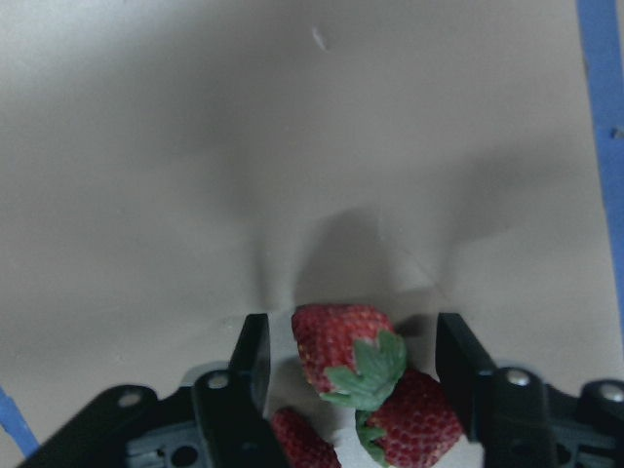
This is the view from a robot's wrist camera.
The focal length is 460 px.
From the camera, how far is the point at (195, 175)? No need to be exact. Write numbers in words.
fifteen centimetres
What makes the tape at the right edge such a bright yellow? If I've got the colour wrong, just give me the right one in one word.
Blue
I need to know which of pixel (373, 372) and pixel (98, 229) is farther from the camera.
pixel (98, 229)
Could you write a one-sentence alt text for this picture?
A black robotic gripper reaches toward a small cluster of strawberries.
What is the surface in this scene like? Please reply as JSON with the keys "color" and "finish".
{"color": "greyish beige", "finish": "smooth, slightly shiny"}
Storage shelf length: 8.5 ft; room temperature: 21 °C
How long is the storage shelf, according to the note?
8.5 ft
